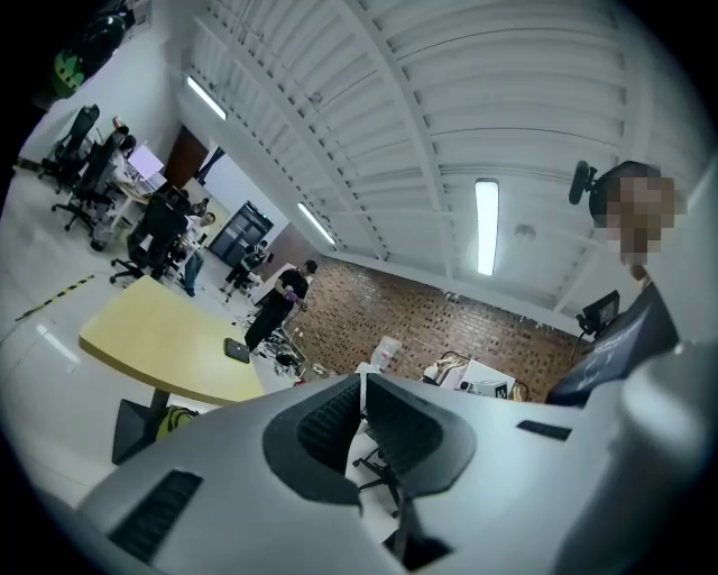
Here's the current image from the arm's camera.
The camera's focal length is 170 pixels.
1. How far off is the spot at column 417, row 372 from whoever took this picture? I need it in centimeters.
Approximately 217.9 cm.
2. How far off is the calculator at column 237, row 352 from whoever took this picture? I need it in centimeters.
Approximately 64.6 cm.
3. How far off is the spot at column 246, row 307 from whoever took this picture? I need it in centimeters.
Approximately 380.9 cm.
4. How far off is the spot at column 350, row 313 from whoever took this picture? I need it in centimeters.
Approximately 334.7 cm.
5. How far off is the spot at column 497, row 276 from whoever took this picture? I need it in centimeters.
Approximately 224.9 cm.
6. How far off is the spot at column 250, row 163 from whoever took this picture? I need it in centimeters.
Approximately 288.3 cm.
